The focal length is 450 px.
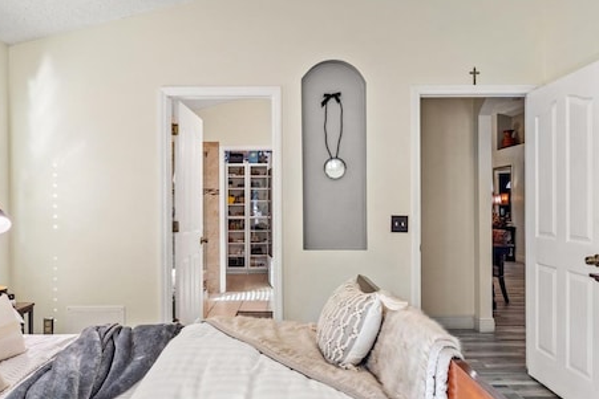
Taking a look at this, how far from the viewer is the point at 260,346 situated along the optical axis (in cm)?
172

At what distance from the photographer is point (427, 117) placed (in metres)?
4.64

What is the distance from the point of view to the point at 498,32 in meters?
3.44

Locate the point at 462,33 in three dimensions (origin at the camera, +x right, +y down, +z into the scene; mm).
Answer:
(1197, -1218, 3443)

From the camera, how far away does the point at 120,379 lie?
61.8 inches

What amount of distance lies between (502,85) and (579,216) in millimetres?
1145

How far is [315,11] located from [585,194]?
2.20 m

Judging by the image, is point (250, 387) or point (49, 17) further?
point (49, 17)

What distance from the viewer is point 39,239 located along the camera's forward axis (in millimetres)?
3345

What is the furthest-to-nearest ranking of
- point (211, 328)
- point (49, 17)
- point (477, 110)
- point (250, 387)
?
point (477, 110) → point (49, 17) → point (211, 328) → point (250, 387)

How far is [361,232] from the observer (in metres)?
3.46

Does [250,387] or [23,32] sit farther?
[23,32]

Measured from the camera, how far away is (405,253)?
3401 millimetres

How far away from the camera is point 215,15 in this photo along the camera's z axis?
3.42 m

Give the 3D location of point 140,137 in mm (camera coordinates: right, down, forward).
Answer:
(-1205, -469, 3388)

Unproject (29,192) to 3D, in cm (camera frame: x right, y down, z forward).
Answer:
(-205, -5, 336)

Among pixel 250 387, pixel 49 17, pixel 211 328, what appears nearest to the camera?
pixel 250 387

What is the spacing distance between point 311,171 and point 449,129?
188 cm

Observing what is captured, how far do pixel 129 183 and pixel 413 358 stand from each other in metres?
2.62

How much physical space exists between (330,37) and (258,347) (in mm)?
2504

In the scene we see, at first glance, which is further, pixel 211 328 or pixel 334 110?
pixel 334 110

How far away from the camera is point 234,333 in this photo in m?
1.87

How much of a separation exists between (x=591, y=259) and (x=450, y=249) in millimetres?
1979
